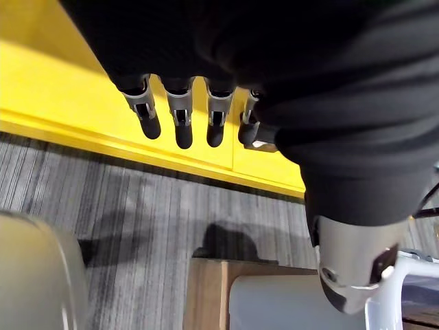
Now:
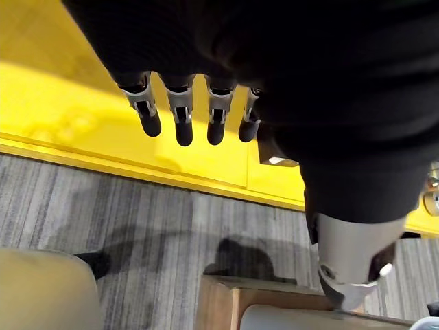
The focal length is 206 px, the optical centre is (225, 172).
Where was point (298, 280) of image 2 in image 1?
[280, 261]
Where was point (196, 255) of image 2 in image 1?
[185, 239]
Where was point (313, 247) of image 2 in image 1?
[294, 231]
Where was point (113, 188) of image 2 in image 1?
[101, 173]
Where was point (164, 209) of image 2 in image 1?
[153, 195]
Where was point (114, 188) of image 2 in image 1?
[103, 173]
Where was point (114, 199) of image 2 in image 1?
[103, 185]
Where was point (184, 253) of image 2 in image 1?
[173, 237]
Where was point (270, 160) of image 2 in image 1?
[253, 144]
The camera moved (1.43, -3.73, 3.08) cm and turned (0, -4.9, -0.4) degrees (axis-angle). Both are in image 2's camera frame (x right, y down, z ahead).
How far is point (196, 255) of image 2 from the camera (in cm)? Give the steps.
Match in image 1: (185, 239)
Lens distortion: small
Without the rotation = (185, 239) rotated by (0, 4.9, 0.4) degrees = (203, 238)
Disparity in y = 238 - 255 = -17 px
Pixels from centre = 238 - 172 = 66 px
Depth = (focal length · move down - pixels from centre · move ahead) / disparity = (206 · (-3.73) - 66 · 3.08) / (-17) = (-768.38 - 203.28) / (-17) = -971.66 / (-17) = 57.2 cm
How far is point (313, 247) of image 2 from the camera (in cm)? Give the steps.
Match in image 1: (294, 231)
Lens distortion: small
Without the rotation = (294, 231) rotated by (0, 4.9, 0.4) degrees = (314, 234)
Disparity in y = 234 - 247 = -13 px
Pixels from centre = 234 - 172 = 62 px
Depth = (focal length · move down - pixels from centre · move ahead) / disparity = (206 · (-3.73) - 62 · 3.08) / (-13) = (-768.38 - 190.96) / (-13) = -959.34 / (-13) = 73.8 cm
